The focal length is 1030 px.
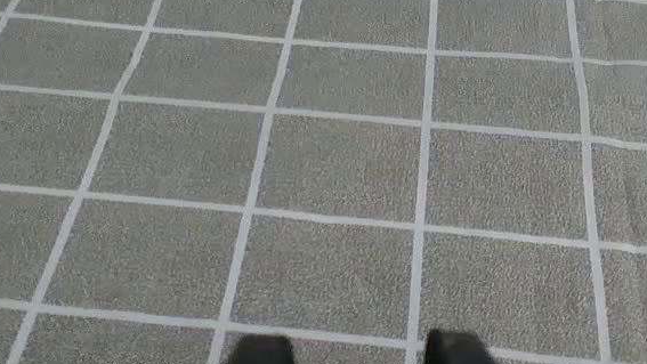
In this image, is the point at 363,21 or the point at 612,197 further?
the point at 363,21

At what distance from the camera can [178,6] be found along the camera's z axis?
0.37 m

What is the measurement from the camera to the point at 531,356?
0.27 metres

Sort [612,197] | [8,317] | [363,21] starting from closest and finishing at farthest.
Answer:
[8,317], [612,197], [363,21]

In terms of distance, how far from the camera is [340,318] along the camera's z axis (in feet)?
0.90

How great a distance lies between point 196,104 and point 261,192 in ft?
0.15

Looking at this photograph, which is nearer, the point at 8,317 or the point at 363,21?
the point at 8,317

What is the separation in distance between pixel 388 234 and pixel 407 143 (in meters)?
0.04

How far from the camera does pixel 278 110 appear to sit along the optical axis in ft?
1.08

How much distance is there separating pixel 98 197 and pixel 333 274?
75 millimetres

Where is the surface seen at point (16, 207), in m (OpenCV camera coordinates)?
(-0.089, 0.007, 0.300)

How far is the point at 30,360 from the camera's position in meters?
0.26

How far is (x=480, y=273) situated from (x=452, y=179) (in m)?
0.04

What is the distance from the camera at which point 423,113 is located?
1.085 feet

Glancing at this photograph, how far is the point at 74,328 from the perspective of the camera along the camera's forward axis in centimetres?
27.1

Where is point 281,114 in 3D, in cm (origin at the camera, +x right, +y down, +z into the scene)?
(-1.4, -2.2, 33.0)

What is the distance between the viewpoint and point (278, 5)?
1.218 ft

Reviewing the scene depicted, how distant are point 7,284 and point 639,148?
19.2 cm

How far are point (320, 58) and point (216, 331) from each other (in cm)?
11.6

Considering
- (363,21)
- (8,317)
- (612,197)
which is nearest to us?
(8,317)

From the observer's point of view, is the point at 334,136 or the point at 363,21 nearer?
the point at 334,136

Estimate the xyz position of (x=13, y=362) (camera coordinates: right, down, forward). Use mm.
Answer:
(-79, 46, 263)

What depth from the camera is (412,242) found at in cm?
29.3
